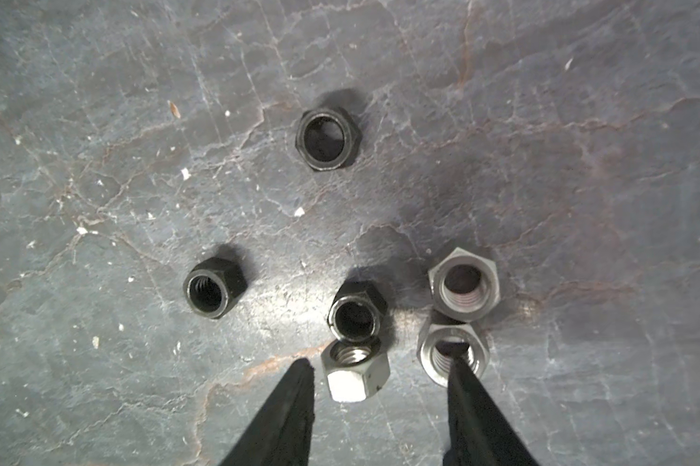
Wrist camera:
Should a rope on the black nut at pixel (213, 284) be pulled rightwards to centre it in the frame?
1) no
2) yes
2
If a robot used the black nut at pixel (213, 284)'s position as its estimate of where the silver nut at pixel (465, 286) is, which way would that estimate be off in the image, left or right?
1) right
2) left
2
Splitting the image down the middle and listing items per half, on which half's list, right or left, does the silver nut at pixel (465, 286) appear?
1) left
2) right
2
